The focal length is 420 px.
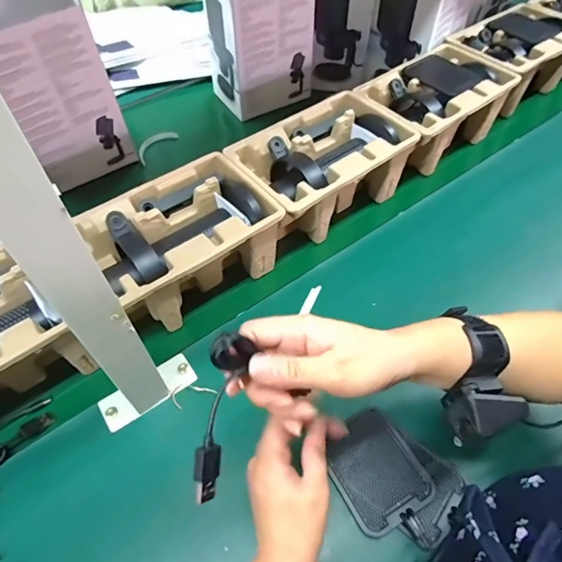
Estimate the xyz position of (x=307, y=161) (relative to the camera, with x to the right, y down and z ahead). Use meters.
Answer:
(0.033, -0.151, 0.535)

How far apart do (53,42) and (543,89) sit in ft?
2.681

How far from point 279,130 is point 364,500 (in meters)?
0.449

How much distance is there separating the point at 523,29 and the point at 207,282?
2.273 feet

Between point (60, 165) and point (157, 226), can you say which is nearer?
point (157, 226)

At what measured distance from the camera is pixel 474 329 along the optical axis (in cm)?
32.0

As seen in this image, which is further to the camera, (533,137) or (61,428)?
(533,137)

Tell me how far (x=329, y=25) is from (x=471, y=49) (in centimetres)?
23.7

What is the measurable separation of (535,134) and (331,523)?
2.236 ft

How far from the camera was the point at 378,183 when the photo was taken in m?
0.615

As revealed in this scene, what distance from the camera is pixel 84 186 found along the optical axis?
67.3 centimetres

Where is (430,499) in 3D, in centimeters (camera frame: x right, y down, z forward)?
(13.6, 19.8, 38.6)

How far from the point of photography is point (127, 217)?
485 mm

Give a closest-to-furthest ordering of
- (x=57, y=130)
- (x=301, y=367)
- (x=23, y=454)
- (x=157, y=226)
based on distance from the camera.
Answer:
(x=301, y=367)
(x=23, y=454)
(x=157, y=226)
(x=57, y=130)

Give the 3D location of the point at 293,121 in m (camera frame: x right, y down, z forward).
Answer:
(0.017, -0.218, 0.582)

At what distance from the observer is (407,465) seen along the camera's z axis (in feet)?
1.329

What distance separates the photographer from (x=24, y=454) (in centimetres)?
41.6

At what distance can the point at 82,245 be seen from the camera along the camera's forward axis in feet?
0.864

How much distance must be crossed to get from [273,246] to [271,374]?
10.91 inches

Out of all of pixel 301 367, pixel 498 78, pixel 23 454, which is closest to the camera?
pixel 301 367

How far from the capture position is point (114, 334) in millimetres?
333

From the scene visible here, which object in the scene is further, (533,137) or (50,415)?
(533,137)

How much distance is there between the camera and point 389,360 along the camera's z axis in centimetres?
28.9
